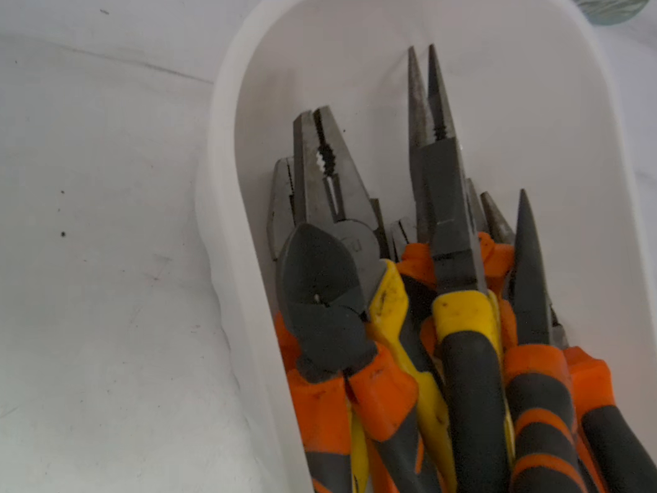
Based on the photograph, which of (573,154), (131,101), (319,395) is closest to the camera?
(319,395)

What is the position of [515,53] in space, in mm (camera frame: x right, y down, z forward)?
(69, -69, 186)

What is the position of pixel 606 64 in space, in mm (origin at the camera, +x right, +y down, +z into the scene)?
(96, -60, 178)

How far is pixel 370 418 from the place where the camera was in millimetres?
123

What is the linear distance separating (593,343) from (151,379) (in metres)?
0.184

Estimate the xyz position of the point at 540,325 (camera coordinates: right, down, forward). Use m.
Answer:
(0.068, 0.026, 0.155)

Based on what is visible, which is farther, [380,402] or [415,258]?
[415,258]

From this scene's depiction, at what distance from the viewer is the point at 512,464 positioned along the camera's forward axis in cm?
13.3

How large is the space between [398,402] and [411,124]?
9.9 centimetres

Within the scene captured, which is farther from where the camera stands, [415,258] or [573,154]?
[573,154]

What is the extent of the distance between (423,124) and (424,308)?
0.208ft

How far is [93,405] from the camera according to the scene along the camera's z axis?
12.7 centimetres

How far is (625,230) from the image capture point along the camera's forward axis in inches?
7.43

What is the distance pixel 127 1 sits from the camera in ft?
0.480

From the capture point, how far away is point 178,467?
0.464ft

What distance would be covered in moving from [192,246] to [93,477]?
0.084 meters

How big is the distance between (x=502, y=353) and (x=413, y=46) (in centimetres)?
11.2

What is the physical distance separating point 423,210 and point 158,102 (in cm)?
10.3

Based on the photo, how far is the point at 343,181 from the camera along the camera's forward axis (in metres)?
0.138

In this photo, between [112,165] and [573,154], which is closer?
[112,165]

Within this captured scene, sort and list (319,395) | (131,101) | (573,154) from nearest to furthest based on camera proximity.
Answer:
(319,395) < (131,101) < (573,154)

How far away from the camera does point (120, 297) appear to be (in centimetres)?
13.6

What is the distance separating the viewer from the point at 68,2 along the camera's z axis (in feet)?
0.443
